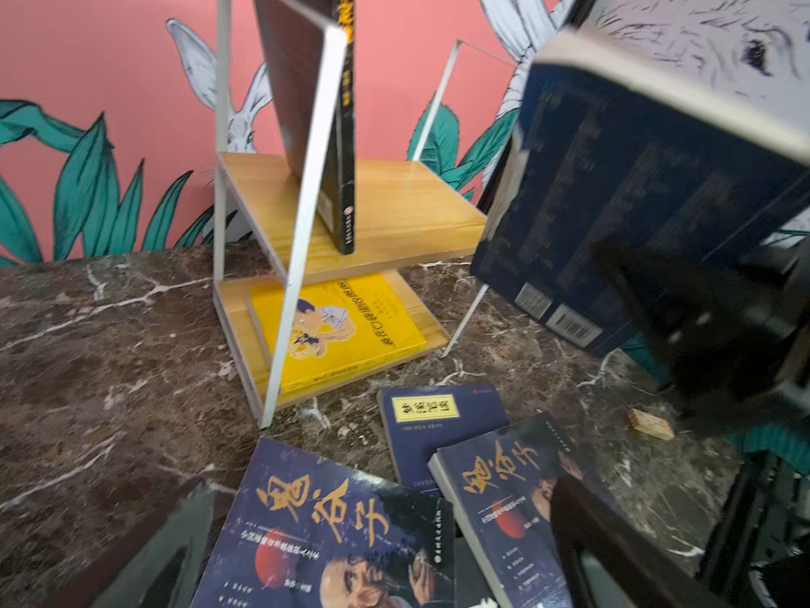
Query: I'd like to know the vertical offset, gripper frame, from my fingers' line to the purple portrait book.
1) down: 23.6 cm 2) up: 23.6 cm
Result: 1
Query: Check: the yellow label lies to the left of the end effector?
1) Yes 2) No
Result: 2
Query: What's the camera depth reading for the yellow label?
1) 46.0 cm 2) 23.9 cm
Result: 1
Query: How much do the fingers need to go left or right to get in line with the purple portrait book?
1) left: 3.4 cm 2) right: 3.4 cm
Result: 1
